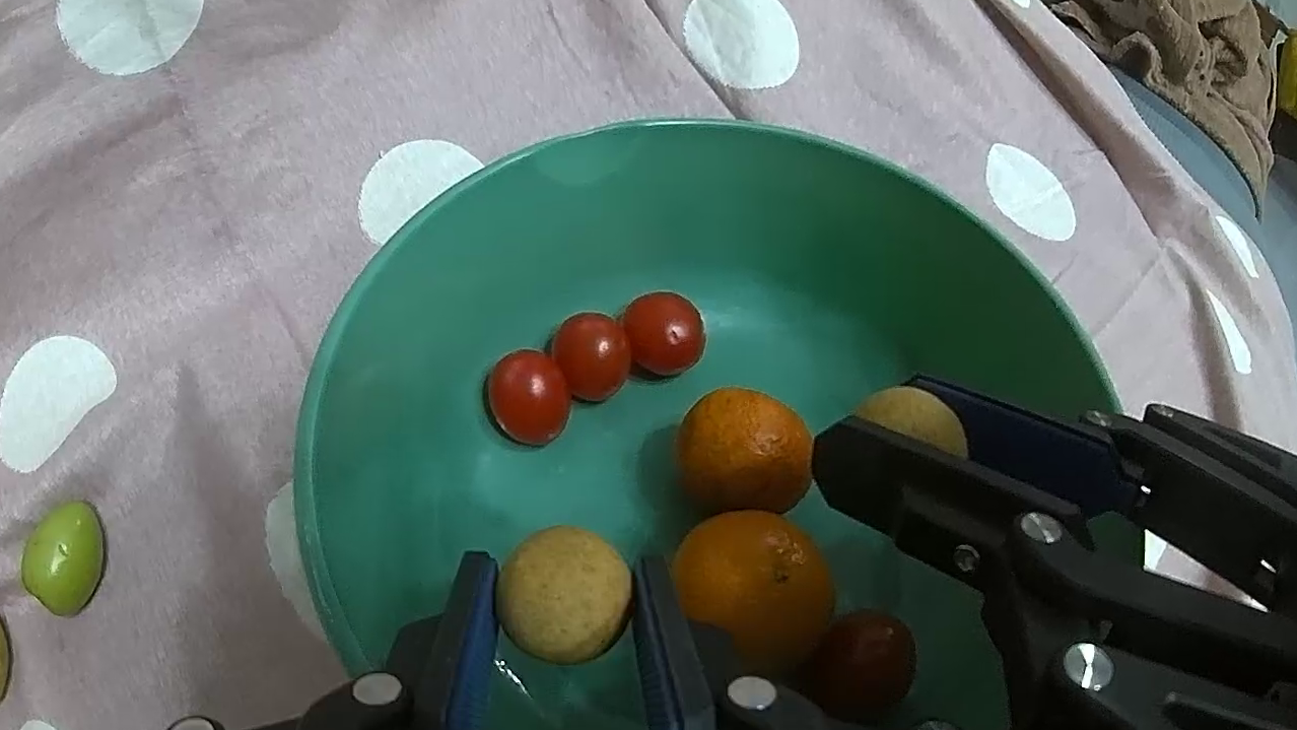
To reach the tan round fruit at 561,585, which is stationary, would the green fruit at 65,552 move closer to the camera or farther from the camera?
closer
Getting the green bowl at 832,273 to the green fruit at 65,552 means moving it which way on screen, right or left?
left
Judging by the photo, is the tan round fruit at 561,585 more to the left or more to the right than the green bowl at 832,273?
left
